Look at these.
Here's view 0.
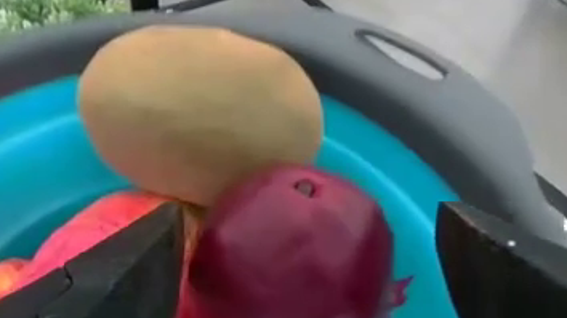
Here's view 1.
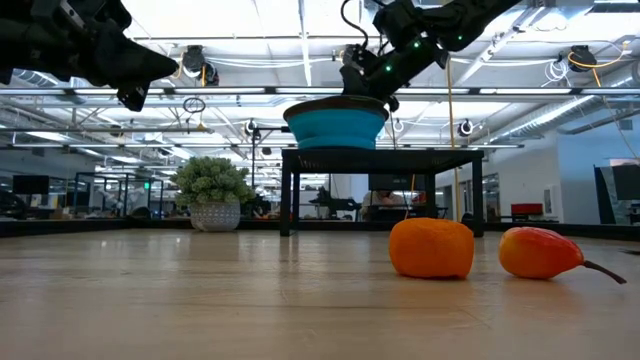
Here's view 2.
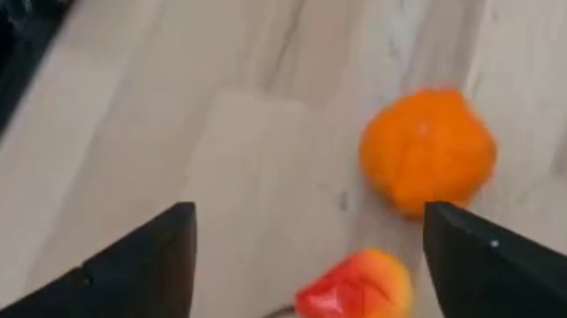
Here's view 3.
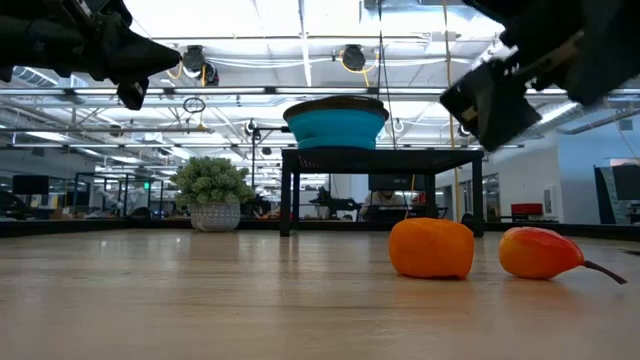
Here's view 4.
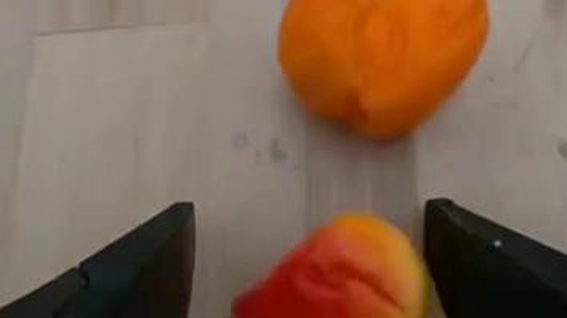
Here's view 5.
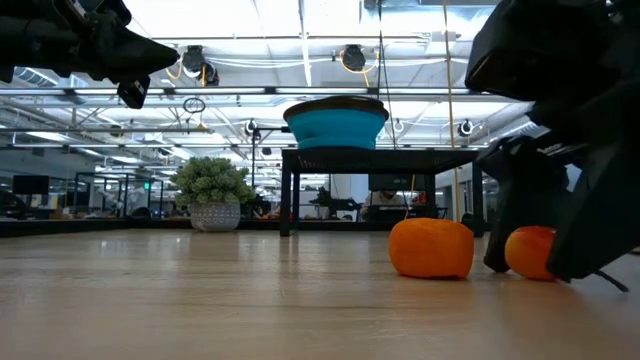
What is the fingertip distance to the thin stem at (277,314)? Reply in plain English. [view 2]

Around 7.8 cm to the thin stem at (277,314).

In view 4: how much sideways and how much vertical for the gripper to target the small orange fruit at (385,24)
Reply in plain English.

Shift 1.2 cm to the right and 4.2 cm up.

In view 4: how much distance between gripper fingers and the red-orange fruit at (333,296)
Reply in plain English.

Around 2.6 cm, I'd say.

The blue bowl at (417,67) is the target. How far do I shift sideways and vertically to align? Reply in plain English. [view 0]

4.1 cm to the right and 1.7 cm up, then it's aligned.

